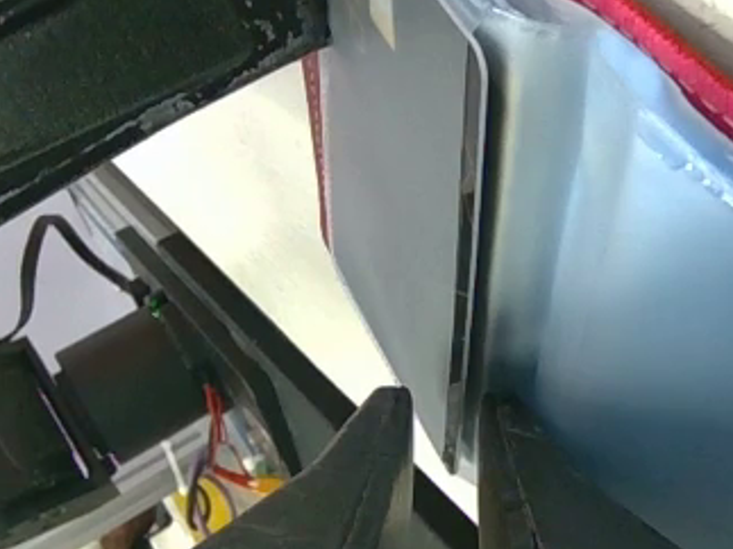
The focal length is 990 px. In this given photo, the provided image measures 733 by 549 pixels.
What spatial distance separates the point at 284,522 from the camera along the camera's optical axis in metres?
0.092

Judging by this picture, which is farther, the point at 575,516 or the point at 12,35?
the point at 12,35

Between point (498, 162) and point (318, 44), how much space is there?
0.174 feet

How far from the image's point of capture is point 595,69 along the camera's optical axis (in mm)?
99

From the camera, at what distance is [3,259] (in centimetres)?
74.0

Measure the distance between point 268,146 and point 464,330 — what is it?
0.395 feet

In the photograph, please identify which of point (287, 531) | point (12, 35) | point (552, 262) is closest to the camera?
point (287, 531)

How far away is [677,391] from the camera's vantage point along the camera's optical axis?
10.7 centimetres

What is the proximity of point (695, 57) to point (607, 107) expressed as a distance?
0.012m

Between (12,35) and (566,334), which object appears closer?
(566,334)

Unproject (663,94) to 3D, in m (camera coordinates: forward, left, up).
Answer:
(0.092, -0.029, 0.017)

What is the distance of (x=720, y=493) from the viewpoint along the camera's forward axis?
0.108 metres

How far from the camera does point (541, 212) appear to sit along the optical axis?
0.376 ft

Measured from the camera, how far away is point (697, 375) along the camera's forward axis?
4.05 inches

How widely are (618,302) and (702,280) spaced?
1.5 cm

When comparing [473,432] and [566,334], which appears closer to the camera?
[566,334]

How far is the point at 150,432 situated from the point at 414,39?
383 mm

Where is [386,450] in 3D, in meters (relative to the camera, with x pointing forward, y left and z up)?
(0.115, -0.003, -0.021)

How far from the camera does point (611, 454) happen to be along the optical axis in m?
0.125

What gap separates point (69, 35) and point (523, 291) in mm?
76

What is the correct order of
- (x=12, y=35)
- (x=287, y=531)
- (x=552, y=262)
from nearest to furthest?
(x=287, y=531) < (x=552, y=262) < (x=12, y=35)

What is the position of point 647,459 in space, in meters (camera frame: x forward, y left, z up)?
(0.118, -0.035, -0.023)

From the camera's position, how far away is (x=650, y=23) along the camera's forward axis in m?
0.092
